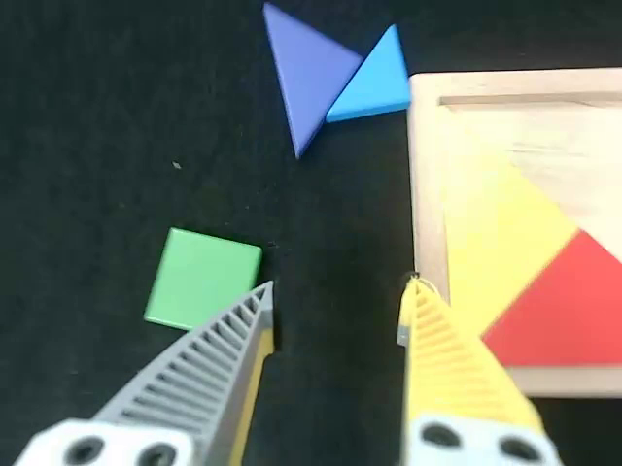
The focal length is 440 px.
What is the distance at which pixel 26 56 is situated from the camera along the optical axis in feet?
0.616

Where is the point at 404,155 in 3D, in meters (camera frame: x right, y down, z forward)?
(0.042, -0.028, 0.177)

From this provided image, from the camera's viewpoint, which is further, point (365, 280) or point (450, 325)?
point (365, 280)

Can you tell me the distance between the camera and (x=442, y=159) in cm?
17.1

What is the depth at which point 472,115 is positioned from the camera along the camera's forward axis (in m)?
0.176

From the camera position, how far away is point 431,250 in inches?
6.50

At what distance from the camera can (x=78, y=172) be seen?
17.8cm

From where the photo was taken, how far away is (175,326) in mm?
159

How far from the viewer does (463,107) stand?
17.6 cm

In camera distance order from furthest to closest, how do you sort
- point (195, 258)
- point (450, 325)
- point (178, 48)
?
point (178, 48)
point (195, 258)
point (450, 325)

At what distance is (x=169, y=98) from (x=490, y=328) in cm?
15.4

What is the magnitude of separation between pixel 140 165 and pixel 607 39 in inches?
7.88

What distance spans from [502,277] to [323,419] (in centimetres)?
8.4

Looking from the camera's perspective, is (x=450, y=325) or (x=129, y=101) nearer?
(x=450, y=325)

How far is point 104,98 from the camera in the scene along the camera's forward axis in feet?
0.602

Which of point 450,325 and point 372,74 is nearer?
point 450,325

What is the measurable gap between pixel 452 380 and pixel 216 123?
133 millimetres

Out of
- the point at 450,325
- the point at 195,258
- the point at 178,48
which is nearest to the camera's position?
the point at 450,325

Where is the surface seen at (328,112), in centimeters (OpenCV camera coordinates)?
(1.1, -4.5, 17.4)

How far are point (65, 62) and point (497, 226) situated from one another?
0.188 m

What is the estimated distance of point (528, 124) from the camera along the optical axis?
0.176 metres

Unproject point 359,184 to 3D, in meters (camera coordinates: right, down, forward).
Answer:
(0.023, -0.017, 0.175)

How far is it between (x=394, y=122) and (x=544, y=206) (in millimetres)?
65
